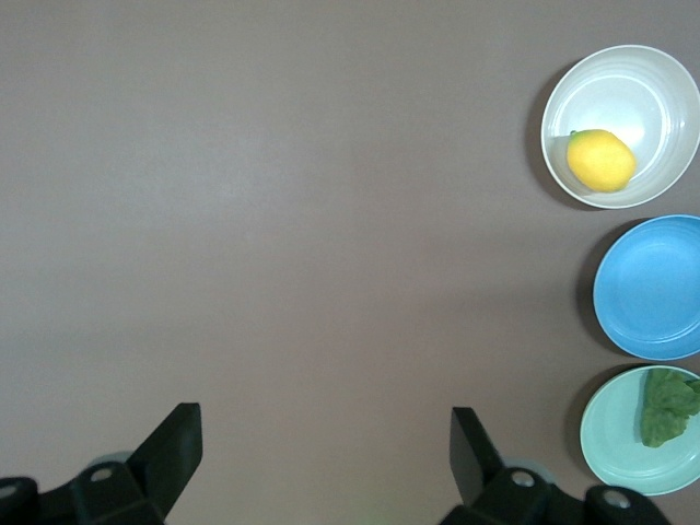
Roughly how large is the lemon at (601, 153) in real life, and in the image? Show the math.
True size ≈ 7.4 cm
Edges: (601, 129), (601, 191)
Apparent size = 191 - 129 = 62 px
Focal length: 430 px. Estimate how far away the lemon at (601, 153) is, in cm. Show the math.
Distance = focal length × true size / apparent size = 430 × 7.4 / 62 = 51.3 cm
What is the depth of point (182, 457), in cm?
13.4
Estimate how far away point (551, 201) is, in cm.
56.8
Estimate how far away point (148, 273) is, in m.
0.600
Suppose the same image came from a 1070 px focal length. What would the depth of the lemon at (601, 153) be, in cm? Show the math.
Distance = focal length × true size / apparent size = 1070 × 7.4 / 62 = 127.7 cm
